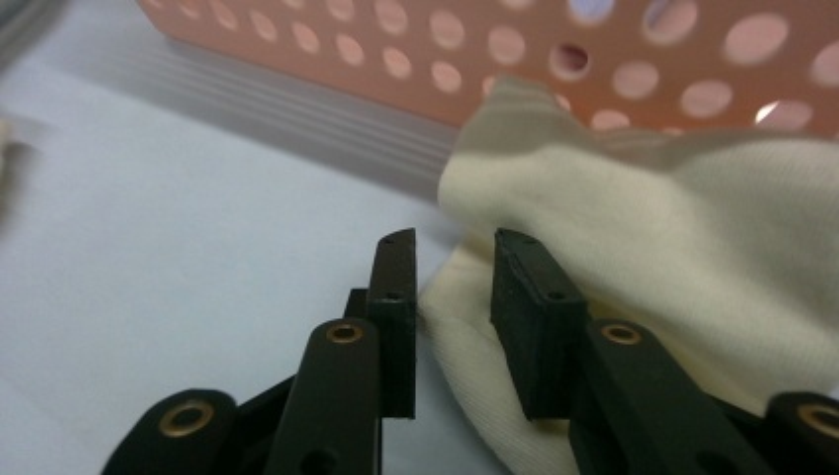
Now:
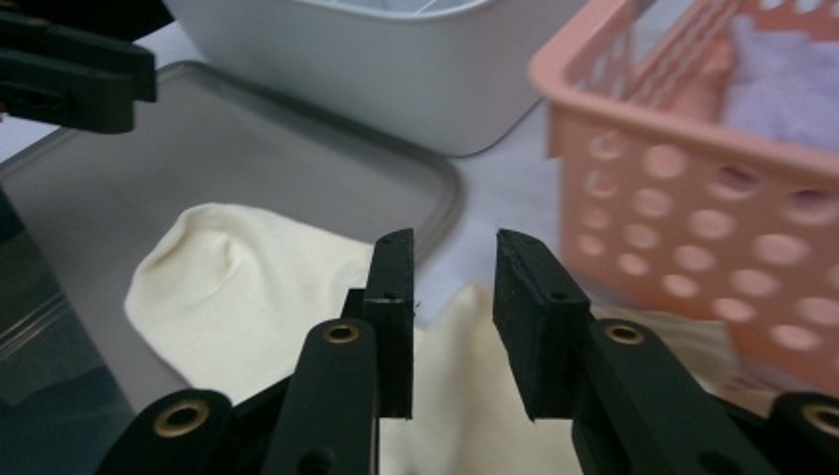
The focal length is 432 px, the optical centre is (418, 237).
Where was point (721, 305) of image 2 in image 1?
[254, 25]
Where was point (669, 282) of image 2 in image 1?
[215, 13]
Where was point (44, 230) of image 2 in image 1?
out of view
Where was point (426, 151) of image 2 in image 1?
out of view
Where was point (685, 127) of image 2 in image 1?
out of view
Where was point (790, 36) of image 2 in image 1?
out of view
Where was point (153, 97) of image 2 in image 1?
out of view
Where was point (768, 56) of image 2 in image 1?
out of view
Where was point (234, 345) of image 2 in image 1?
out of view
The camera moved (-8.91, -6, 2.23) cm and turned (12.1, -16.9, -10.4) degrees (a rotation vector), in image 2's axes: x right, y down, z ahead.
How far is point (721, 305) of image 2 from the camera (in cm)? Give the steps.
Match in image 1: (254, 25)
Lens distortion: small
Corrected for the turn = (254, 25) rotated by (-12.1, 16.9, 10.4) degrees = (423, 125)
Parallax in x = 423 - 721 = -298 px
Pixels from centre = 423 - 418 = 5 px
Depth = (focal length · move right - pixels from centre · move ahead) / parallax = (432 · (-8.91) - 5 · 2.23) / (-298) = (-3849.12 - 11.15) / (-298) = -3860.27 / (-298) = 13.0 cm
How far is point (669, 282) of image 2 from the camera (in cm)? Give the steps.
Match in image 1: (215, 13)
Lens distortion: small
Corrected for the turn = (215, 13) rotated by (-12.1, 16.9, 10.4) degrees = (393, 113)
Parallax in x = 393 - 669 = -276 px
Pixels from centre = 393 - 418 = -25 px
Depth = (focal length · move right - pixels from centre · move ahead) / parallax = (432 · (-8.91) - (-25) · 2.23) / (-276) = (-3849.12 - (-55.75)) / (-276) = -3793.37 / (-276) = 13.7 cm
